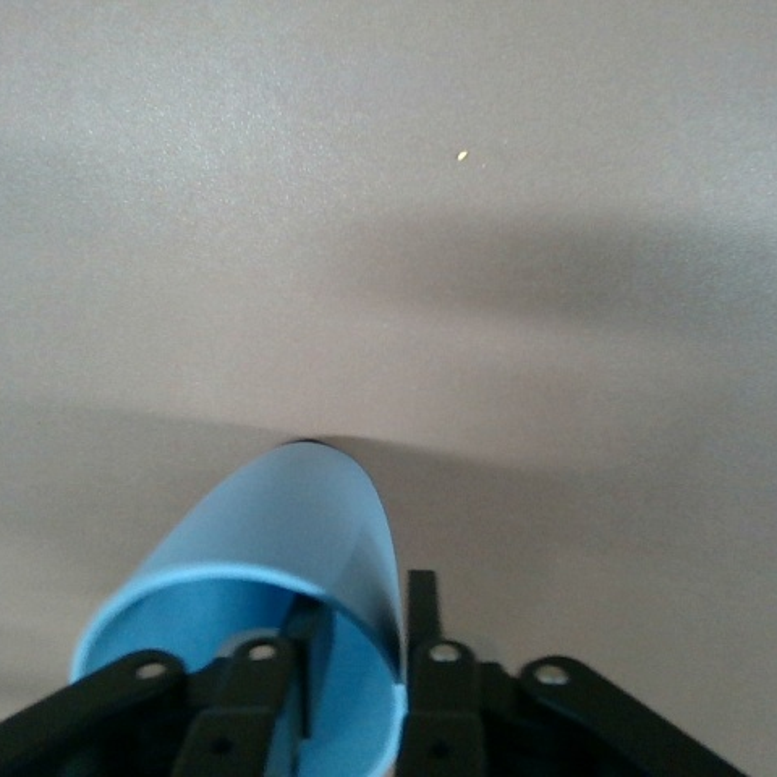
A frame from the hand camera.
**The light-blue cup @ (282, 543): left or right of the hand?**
Left

